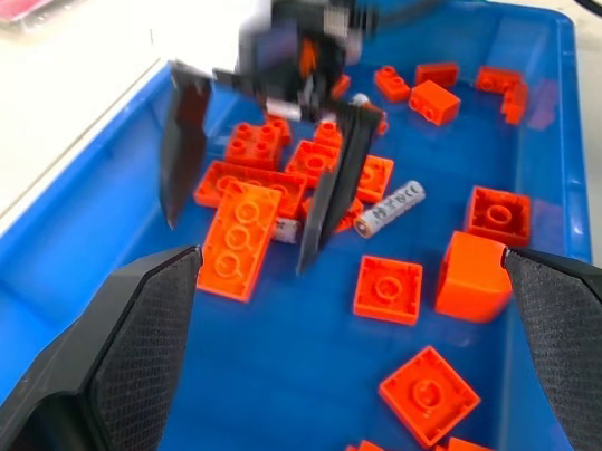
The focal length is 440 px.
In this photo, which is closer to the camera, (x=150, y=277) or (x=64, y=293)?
(x=150, y=277)

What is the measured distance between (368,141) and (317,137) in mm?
84

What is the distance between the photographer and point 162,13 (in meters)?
0.14

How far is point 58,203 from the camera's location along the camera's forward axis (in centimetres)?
19.3

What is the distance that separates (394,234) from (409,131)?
8.9 centimetres

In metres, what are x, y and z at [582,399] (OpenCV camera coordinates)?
(0.047, 0.029, 0.071)

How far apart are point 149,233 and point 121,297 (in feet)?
0.60

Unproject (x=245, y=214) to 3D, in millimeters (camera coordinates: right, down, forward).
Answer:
(-29, -5, 230)

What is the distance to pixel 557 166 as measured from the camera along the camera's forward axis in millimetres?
203

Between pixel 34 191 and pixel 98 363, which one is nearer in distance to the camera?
pixel 98 363

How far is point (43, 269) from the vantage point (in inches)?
7.52

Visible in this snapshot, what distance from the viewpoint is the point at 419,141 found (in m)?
0.29

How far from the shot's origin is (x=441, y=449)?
6.54 inches

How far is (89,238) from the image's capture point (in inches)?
8.37

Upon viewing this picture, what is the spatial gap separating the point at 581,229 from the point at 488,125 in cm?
14.2

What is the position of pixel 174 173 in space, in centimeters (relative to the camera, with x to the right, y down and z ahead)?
(-6.5, -2.7, 22.8)

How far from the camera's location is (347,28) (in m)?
0.15

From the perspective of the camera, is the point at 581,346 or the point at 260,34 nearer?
the point at 581,346

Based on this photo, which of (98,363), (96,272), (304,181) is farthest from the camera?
(304,181)

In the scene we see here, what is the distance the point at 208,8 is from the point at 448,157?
19.0 cm

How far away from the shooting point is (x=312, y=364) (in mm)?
198

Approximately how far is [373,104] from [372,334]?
17.5cm

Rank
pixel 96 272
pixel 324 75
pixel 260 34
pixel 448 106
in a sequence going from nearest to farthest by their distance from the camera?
pixel 260 34 → pixel 324 75 → pixel 96 272 → pixel 448 106
